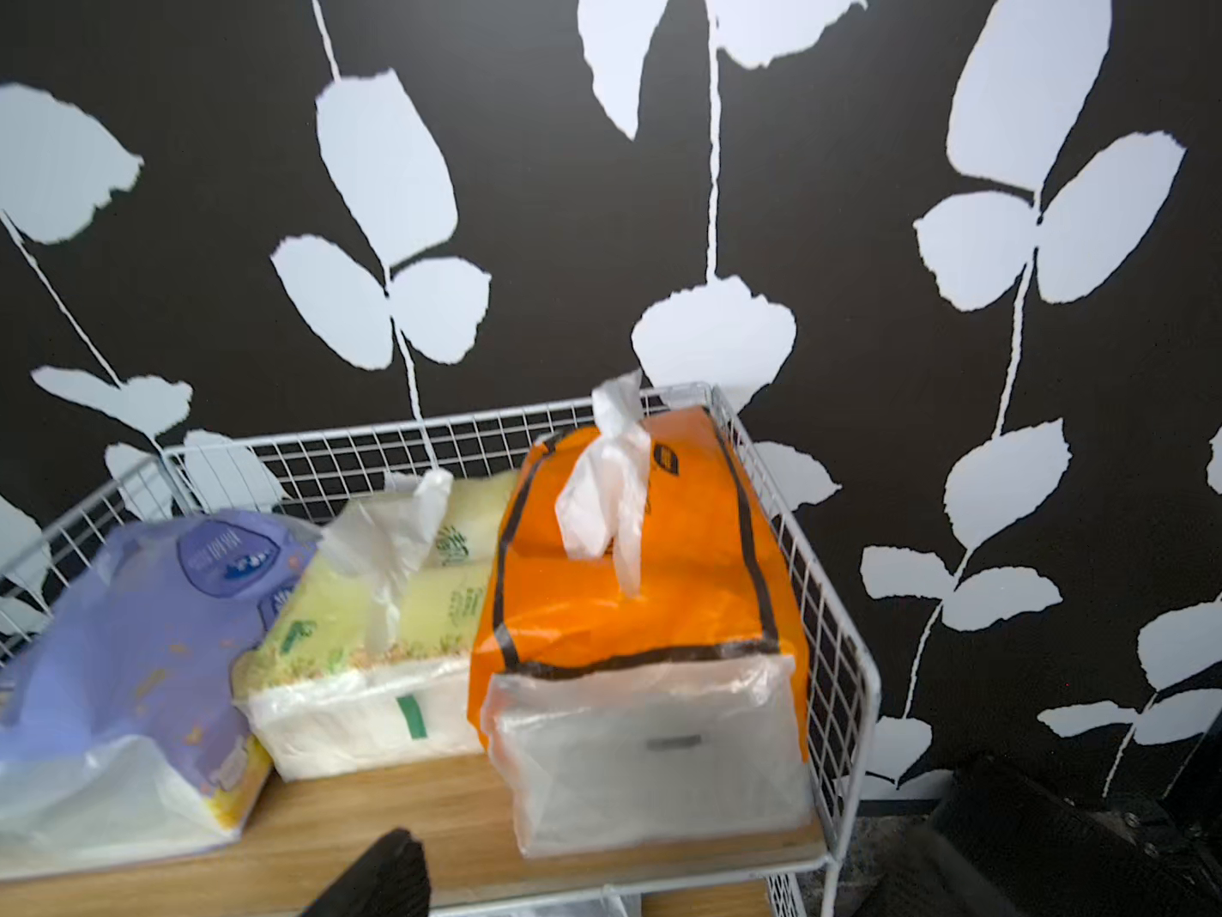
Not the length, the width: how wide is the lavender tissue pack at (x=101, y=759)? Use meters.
Close to 0.083 m.
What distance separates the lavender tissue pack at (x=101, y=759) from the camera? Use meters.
0.161 m.
